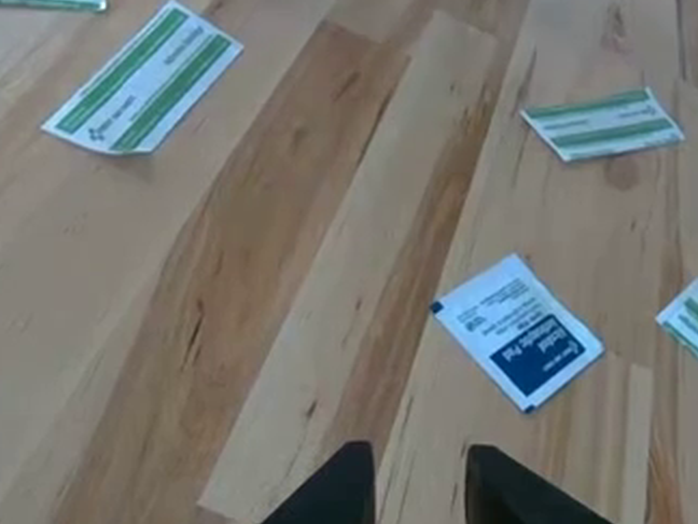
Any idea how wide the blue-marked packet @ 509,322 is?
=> 5.1 cm.
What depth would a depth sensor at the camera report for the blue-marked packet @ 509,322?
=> 25.2 cm.
